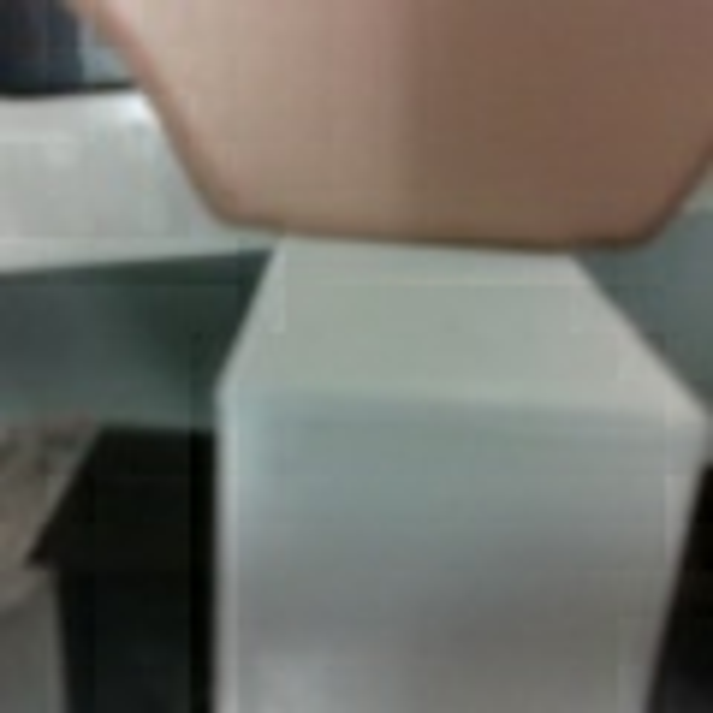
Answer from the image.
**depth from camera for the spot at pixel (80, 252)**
7.8 cm.

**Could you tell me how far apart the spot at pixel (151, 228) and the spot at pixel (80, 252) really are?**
Best guess: 0.7 cm.

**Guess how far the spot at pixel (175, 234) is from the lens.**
I'd estimate 7.7 cm.

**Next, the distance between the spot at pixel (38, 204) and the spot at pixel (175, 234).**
Close to 1.2 cm.

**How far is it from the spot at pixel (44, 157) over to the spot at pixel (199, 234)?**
Just about 1.5 cm.

